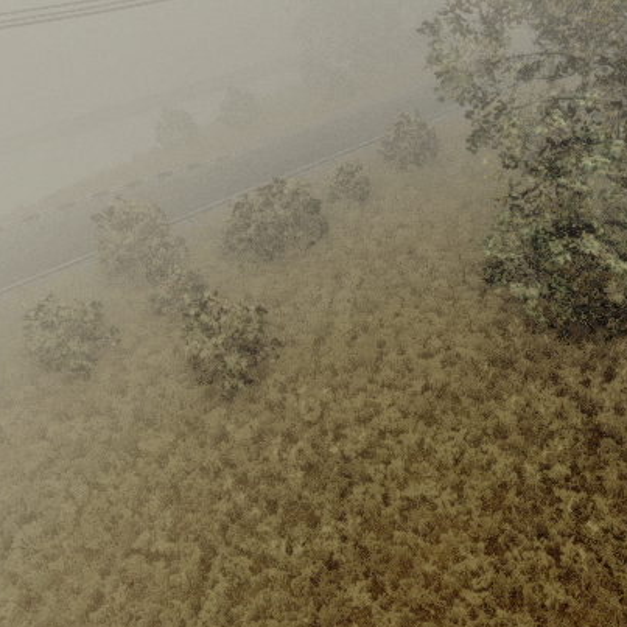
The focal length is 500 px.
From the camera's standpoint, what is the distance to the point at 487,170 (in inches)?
959

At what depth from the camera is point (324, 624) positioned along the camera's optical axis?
1007 cm

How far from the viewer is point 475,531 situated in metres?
10.2

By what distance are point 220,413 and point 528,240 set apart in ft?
34.6

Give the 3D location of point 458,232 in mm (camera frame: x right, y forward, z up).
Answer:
(5944, 19597, 3353)

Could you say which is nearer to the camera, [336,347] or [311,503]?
[311,503]

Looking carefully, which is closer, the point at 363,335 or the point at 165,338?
the point at 363,335

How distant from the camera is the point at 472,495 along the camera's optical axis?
36.5 ft

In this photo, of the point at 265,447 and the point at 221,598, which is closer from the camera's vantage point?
the point at 221,598

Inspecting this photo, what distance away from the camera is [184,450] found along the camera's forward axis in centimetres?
1434

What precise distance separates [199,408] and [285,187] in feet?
32.9

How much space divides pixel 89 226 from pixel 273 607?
2439 cm

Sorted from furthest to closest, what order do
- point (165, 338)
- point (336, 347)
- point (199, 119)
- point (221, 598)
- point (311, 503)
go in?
point (199, 119)
point (165, 338)
point (336, 347)
point (311, 503)
point (221, 598)

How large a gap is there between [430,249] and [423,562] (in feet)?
37.3

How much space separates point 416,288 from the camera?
17738 millimetres

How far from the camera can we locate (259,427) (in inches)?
560

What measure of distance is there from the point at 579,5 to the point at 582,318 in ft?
26.4

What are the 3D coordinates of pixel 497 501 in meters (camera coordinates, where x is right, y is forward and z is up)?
(4.06, 11.19, -4.04)

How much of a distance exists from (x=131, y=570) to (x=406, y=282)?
11.3 meters

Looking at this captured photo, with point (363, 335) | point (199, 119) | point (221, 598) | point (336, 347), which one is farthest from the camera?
point (199, 119)

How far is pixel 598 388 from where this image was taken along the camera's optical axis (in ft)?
38.9
